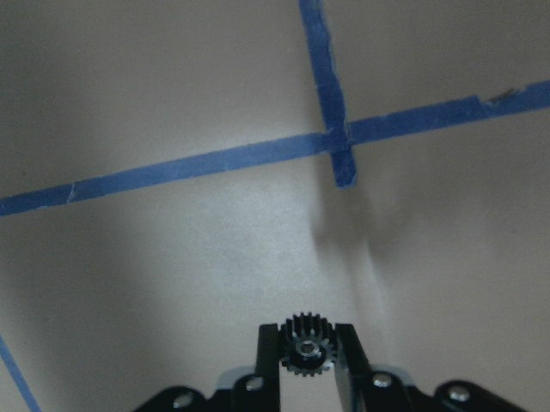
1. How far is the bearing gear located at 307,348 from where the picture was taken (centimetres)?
15.6
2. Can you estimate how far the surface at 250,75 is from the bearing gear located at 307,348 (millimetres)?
113
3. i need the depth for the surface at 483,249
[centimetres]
17.3
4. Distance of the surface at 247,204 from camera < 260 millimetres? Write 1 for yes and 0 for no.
1
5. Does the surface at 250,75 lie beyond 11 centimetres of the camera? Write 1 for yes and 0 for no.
1
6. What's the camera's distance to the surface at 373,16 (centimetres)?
15.0
